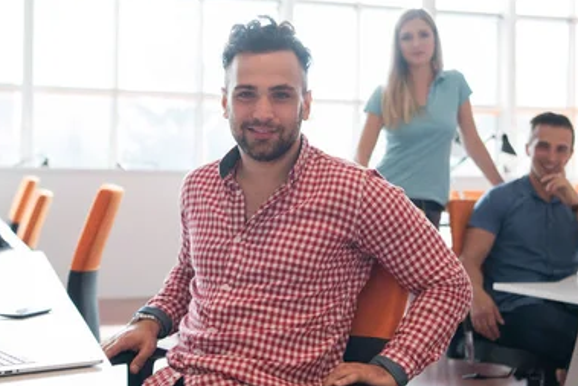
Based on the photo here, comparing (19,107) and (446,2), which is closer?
(19,107)

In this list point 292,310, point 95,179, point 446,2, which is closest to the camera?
point 292,310

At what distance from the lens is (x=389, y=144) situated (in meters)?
3.36

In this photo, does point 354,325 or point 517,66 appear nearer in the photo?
point 354,325

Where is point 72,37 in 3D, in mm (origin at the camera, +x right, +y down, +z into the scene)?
(-2225, -1598, 8638)

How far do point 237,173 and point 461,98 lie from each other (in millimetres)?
1788

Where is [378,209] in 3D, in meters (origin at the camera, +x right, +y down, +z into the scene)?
(0.17, 0.03, 1.64)

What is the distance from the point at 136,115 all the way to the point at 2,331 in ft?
24.6

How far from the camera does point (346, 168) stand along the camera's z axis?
1693 millimetres

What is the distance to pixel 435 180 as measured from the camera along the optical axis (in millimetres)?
3273

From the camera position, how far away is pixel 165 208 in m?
7.27

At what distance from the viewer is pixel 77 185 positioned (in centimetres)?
709

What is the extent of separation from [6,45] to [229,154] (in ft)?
23.8

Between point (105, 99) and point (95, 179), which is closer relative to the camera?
point (95, 179)

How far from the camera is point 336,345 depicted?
1671mm

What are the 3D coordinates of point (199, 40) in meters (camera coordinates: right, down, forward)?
(-0.98, -1.66, 9.12)

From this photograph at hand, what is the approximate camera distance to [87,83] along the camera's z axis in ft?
28.6

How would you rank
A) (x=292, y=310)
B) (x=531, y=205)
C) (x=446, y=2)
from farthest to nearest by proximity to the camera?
(x=446, y=2), (x=531, y=205), (x=292, y=310)

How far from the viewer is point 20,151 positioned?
8.49 metres

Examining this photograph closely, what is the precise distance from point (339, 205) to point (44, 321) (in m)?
0.67

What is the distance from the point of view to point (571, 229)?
2855 millimetres

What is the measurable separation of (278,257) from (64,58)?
7.47 m

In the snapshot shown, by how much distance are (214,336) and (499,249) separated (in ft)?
4.89
